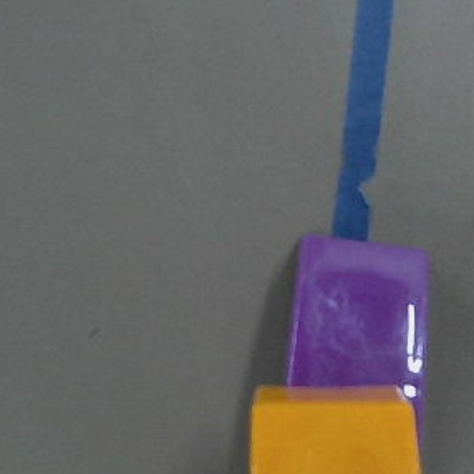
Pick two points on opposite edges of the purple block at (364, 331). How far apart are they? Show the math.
Physical span ≈ 3.1 cm
Endpoints: (293, 323), (426, 338)
Span in pixels = sqrt((426 - 293)^2 + (338 - 323)^2) = 134 px
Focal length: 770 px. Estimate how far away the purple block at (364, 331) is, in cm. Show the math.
Distance = focal length * physical span / span in pixels = 770 * 3.1 / 134 = 17.8 cm
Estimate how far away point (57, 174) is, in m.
0.207
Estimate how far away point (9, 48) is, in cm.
20.9
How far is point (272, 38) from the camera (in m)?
0.208
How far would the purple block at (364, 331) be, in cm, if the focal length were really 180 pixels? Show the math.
Distance = focal length * physical span / span in pixels = 180 * 3.1 / 134 = 4.2 cm
